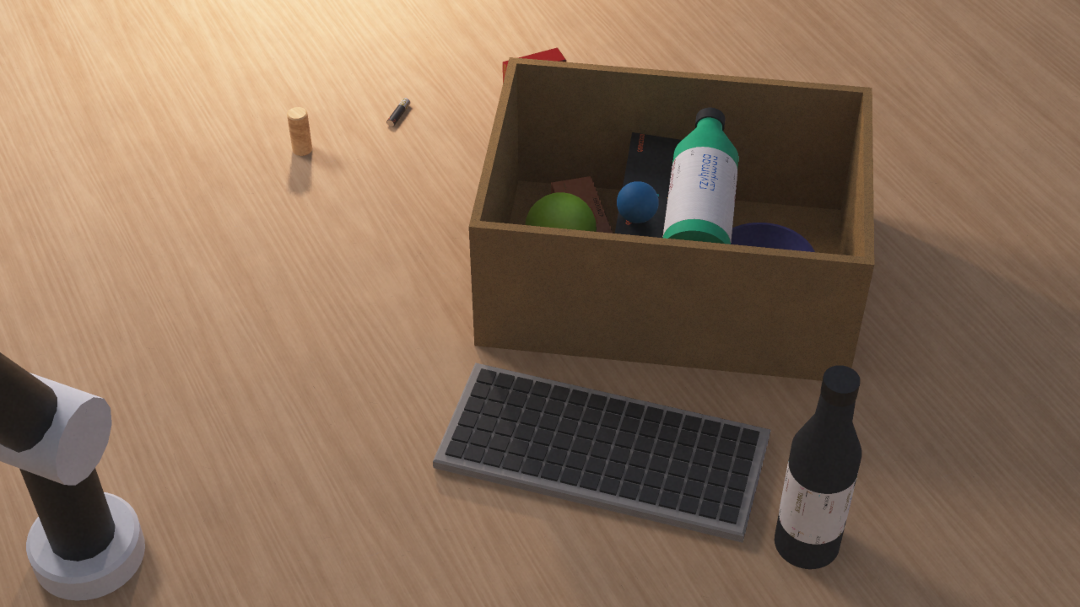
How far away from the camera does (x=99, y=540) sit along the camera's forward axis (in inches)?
54.61

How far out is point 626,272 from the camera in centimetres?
150.4

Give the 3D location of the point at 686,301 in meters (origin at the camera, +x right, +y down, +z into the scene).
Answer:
(0.142, -0.002, 1.522)

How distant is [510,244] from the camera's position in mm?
1498

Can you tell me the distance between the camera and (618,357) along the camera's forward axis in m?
1.595

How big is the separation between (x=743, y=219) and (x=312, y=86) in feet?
1.813

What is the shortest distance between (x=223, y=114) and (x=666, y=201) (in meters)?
0.578

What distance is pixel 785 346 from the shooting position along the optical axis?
1549 mm

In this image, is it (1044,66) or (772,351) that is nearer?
(772,351)

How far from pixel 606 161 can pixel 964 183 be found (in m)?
0.410

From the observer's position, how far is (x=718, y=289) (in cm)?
150.4

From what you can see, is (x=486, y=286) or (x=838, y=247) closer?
(x=486, y=286)

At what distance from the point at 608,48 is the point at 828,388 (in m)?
0.792

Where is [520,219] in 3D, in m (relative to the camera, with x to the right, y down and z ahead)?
(-0.022, -0.093, 1.735)

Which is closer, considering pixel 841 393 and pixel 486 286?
pixel 841 393

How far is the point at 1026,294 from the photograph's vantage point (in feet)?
5.448

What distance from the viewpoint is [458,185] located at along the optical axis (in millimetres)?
1778
